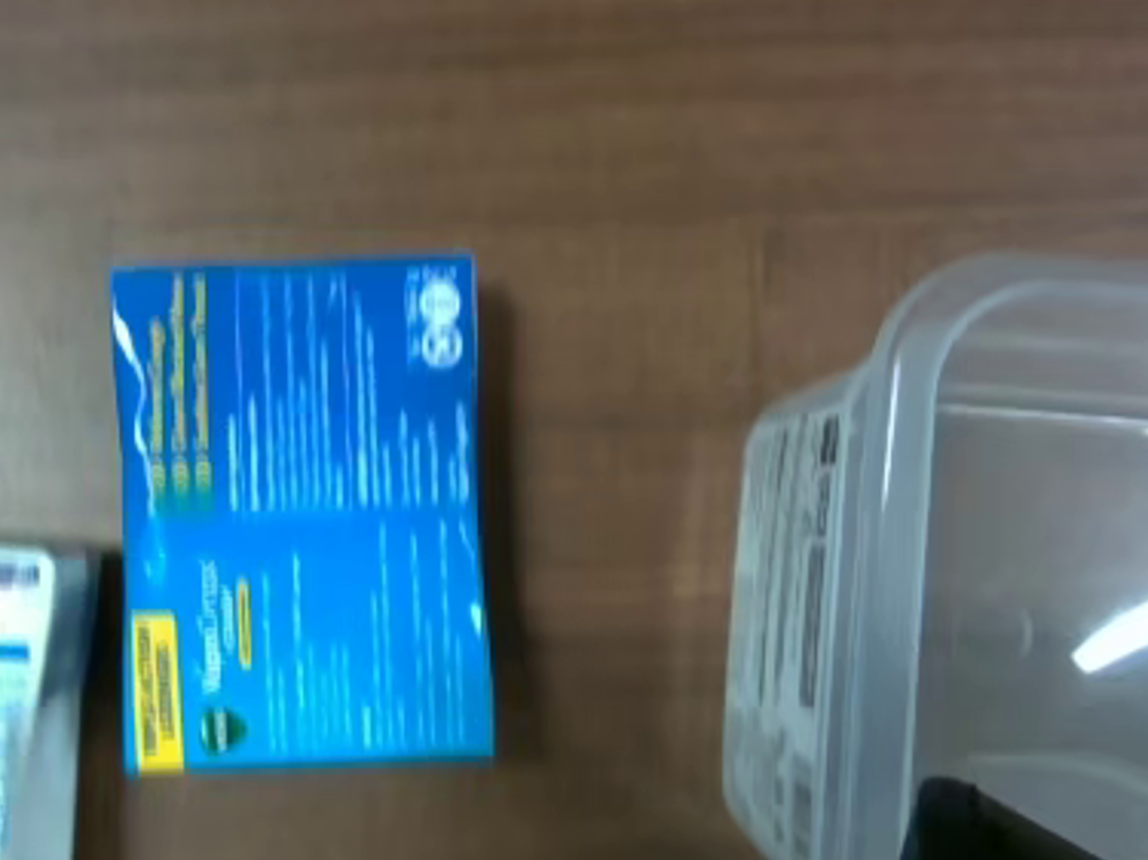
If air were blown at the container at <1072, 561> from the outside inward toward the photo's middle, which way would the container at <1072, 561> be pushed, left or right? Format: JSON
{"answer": "left"}
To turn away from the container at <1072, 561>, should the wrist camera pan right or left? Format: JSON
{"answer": "left"}
